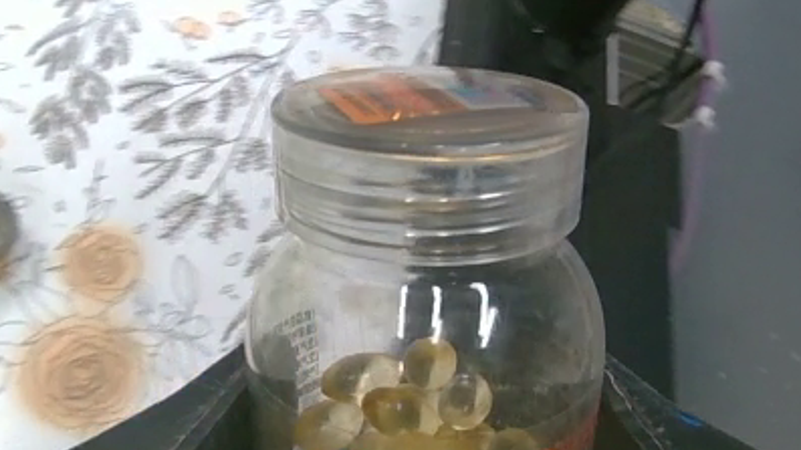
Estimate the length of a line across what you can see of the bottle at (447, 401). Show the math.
True size: about 4.6 cm
Endpoints: (257, 401), (598, 401)
Size in pixels = 598 - 257 = 341 px
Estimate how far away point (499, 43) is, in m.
0.41
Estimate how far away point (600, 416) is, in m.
0.11
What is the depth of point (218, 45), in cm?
35.0
